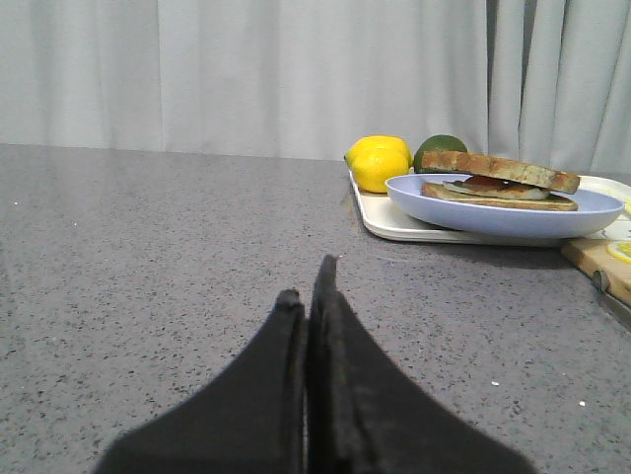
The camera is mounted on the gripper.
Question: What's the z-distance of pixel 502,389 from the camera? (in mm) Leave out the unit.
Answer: 263

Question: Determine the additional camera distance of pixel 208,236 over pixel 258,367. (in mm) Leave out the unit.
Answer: 369

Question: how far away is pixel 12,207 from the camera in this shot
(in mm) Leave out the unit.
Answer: 499

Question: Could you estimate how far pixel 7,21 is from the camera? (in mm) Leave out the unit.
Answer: 703

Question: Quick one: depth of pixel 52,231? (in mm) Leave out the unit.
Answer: 445

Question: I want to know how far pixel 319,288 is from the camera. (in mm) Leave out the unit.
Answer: 120

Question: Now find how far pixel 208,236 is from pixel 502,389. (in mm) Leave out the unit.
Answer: 284

